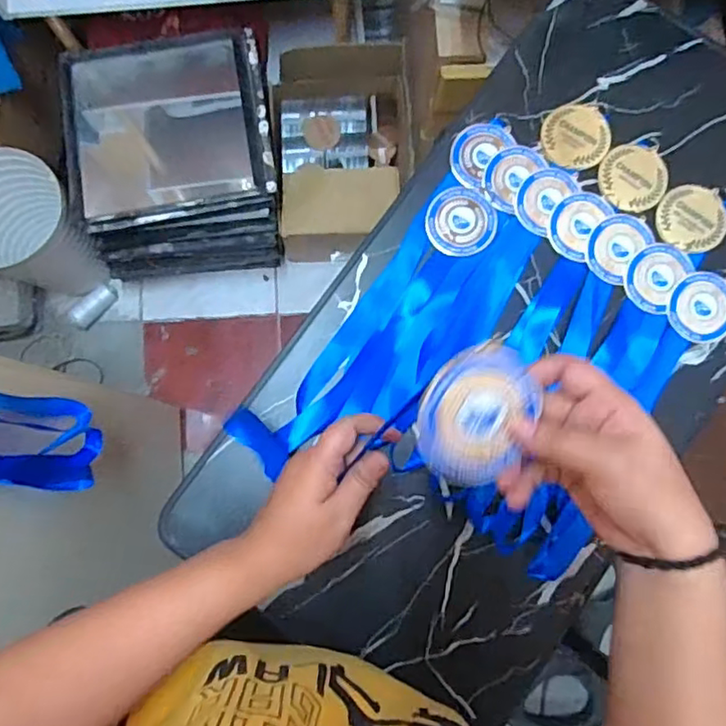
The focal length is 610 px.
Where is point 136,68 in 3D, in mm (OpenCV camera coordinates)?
(-439, -570, 1189)

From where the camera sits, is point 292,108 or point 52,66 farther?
point 292,108

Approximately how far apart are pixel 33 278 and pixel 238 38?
639 mm

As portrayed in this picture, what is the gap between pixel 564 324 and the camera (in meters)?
0.642

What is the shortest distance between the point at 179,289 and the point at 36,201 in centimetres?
33.7

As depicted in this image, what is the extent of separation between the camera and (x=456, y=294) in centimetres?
64.4

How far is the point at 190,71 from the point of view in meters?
1.200

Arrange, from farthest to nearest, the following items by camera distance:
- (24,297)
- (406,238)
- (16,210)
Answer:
1. (24,297)
2. (16,210)
3. (406,238)

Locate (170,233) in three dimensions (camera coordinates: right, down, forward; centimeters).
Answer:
(-36.5, -24.5, 116.7)

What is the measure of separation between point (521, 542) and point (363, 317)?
27.6cm

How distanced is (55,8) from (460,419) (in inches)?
42.70

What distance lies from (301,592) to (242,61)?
93.9cm

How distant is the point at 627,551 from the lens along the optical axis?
1.135 feet

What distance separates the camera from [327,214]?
125.7 centimetres

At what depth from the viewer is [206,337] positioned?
1.393 m

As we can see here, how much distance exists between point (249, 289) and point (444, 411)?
43.97 inches

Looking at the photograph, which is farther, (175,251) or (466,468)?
(175,251)

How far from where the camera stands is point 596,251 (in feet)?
2.150

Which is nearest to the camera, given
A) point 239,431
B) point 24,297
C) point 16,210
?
point 239,431

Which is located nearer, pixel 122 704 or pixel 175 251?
pixel 122 704

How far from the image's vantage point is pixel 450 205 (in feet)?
2.172

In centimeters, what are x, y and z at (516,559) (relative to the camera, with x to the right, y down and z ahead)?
(15.4, 19.7, 61.7)

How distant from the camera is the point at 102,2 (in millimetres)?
1022
